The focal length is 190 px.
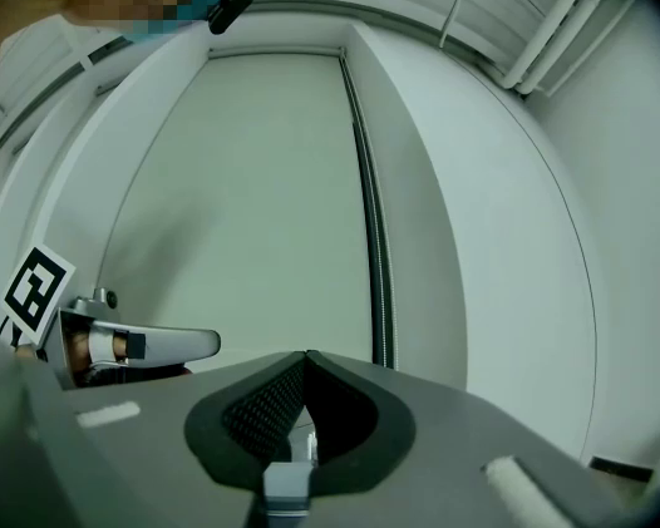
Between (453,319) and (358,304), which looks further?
(358,304)

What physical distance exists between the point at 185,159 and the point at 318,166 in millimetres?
417

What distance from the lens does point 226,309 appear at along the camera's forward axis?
0.39 meters

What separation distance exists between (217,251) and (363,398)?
0.46 m

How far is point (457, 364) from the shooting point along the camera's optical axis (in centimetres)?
23.2

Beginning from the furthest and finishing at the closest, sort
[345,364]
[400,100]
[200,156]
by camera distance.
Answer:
[200,156]
[400,100]
[345,364]

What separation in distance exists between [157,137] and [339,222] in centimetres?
71.2

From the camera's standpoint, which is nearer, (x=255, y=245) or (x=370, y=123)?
(x=255, y=245)

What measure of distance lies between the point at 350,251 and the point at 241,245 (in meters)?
0.28

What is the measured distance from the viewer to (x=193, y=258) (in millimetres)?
395

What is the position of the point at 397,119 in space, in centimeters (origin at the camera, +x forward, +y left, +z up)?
(38.3, -16.7, 34.3)

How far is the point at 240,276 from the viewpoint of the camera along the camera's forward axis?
0.41 metres

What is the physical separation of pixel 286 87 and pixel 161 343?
0.94m

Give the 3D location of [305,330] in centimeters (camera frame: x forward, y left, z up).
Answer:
(42.3, 5.5, -15.4)

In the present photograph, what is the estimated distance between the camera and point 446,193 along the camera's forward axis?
0.924 feet

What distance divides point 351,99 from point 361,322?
0.84 metres

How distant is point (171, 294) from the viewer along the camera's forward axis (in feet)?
1.20

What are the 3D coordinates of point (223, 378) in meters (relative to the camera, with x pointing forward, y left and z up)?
(0.064, 0.042, -0.047)

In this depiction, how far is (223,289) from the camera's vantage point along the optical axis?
39.8 centimetres

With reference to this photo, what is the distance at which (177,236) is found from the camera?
39.6 cm

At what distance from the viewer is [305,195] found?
1.628ft

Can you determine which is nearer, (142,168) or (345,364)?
(345,364)

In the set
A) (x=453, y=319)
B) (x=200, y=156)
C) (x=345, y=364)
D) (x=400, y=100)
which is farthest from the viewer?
(x=200, y=156)
